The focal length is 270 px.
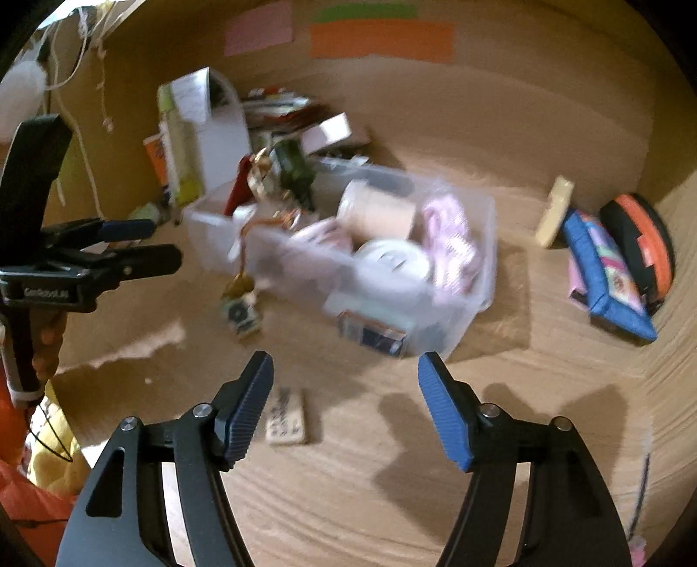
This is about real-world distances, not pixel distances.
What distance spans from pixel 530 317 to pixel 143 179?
596 mm

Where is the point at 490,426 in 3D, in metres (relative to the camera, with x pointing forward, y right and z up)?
(0.064, 0.043, -0.040)

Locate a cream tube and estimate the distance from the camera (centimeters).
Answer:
(556,212), 25.6 centimeters

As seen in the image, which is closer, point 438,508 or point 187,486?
point 187,486

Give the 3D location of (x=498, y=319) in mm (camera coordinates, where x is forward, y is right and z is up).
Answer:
(216, 140, -26)

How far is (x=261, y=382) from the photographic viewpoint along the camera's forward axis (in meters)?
0.095

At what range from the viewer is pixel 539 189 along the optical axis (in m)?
0.290

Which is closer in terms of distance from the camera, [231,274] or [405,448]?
[405,448]

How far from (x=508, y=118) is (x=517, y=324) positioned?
265mm

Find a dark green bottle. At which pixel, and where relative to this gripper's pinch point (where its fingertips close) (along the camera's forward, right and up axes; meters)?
(294, 168), offset (0.133, -0.055, 0.166)

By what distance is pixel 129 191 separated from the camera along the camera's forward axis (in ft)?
1.088

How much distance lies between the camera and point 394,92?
0.295 metres

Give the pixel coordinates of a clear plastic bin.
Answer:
[484,244]

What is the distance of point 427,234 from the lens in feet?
0.798

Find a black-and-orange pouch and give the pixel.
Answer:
(641, 244)

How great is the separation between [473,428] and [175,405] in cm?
19.6

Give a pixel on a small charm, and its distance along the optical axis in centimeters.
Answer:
(239, 315), 20.8 centimeters

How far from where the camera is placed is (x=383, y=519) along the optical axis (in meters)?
0.112

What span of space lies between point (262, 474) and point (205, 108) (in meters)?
0.349

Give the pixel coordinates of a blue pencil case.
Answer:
(610,279)

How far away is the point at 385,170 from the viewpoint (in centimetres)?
26.4

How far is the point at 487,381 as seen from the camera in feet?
0.572
